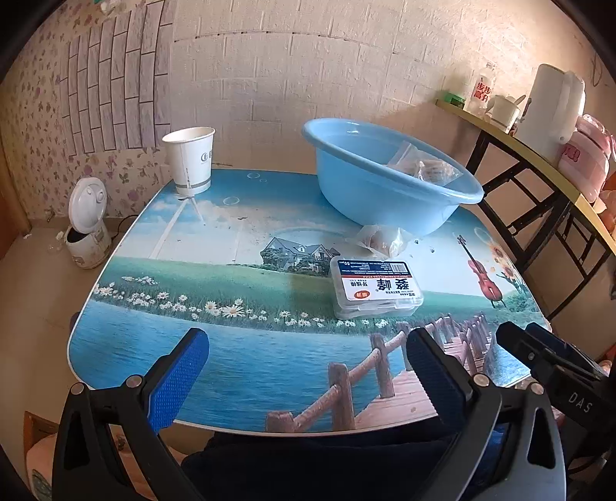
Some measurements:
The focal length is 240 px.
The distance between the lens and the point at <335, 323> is 18.8 cm.
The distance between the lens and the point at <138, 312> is 16.3 cm.
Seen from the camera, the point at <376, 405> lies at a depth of 14.2 cm.
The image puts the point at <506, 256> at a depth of 31.9 cm.
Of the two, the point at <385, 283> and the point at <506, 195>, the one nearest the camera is the point at <385, 283>.
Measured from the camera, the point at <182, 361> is 7.7 cm away.
